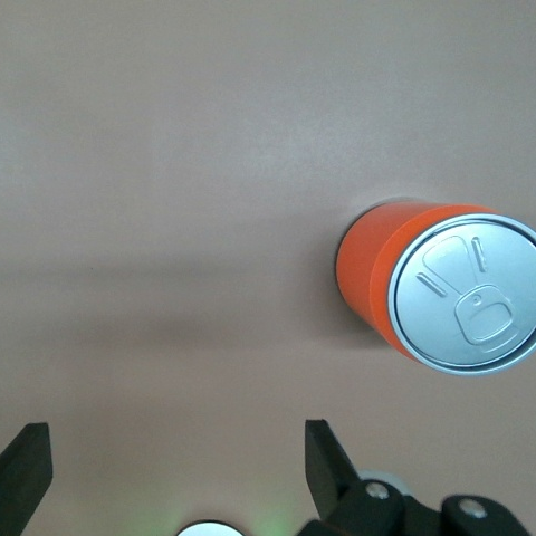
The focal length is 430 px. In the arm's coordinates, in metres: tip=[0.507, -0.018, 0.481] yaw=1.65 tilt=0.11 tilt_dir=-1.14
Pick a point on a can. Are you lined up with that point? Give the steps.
Can: pixel (456, 281)
Where the gripper would land: (230, 259)
Offset right in the picture ≈ 0.229 m
Offset up in the picture ≈ 0.003 m
Picture right, in the arm's axes = (cos(yaw), sin(yaw)) = (cos(1.65), sin(1.65)) = (-0.079, 0.997)
Picture up, in the arm's axes = (-sin(yaw), cos(yaw)) = (-0.997, -0.079)
Move = offset right · picture right + offset up · picture up = 0.229 · (-0.079, 0.997) + 0.003 · (-0.997, -0.079) = (-0.021, 0.228) m
Target = tip + move = (0.507, -0.018) + (-0.021, 0.228) = (0.486, 0.210) m
Length of the move = √((-0.021)² + 0.228²) = 0.229 m
Lined up (within 0.02 m)? 0.229 ≥ 0.02, so no
